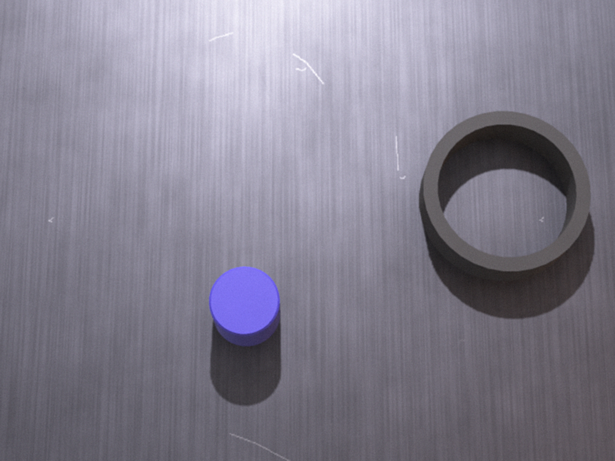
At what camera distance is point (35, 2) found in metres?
0.690

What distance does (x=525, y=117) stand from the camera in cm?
64.9

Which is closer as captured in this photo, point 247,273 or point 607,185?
point 247,273

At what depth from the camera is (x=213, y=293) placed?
0.611 meters

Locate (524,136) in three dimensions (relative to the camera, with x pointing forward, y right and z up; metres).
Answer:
(0.660, 0.123, 0.053)

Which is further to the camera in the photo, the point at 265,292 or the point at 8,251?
the point at 8,251

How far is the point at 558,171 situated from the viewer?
0.664 metres

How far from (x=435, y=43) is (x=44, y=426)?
311 millimetres

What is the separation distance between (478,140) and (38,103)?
25.4 centimetres

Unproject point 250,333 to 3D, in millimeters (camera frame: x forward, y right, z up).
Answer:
(606, -30, -53)

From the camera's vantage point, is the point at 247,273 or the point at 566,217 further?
the point at 566,217

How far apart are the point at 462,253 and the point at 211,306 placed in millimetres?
138

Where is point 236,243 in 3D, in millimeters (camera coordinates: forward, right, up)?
(654, -40, -7)

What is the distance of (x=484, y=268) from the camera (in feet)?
2.065

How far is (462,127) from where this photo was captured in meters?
0.647

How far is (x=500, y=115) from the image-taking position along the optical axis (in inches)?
25.57

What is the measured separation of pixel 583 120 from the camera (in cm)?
67.5

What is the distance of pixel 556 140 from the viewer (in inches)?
25.44

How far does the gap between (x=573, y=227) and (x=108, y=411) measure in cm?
27.0

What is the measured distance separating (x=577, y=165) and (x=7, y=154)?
0.320 metres

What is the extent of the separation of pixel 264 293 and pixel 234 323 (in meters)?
0.022
